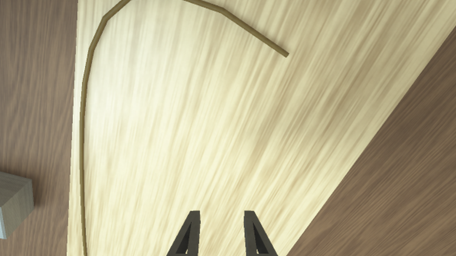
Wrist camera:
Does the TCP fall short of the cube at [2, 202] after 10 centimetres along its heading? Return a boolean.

false

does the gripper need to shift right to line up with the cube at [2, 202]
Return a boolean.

false

